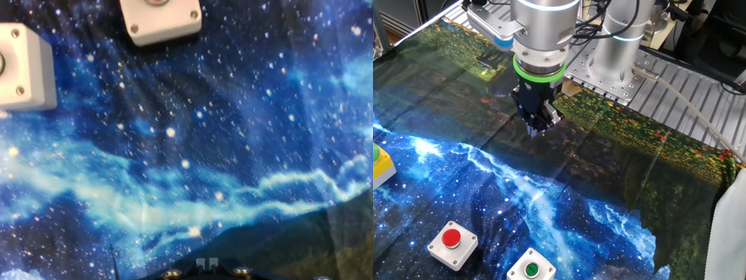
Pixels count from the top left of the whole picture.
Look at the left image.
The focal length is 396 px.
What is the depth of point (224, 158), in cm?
44.3
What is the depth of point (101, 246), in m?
0.440
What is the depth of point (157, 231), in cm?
44.1
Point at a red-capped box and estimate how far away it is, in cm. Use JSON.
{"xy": [160, 20], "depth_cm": 37.4}
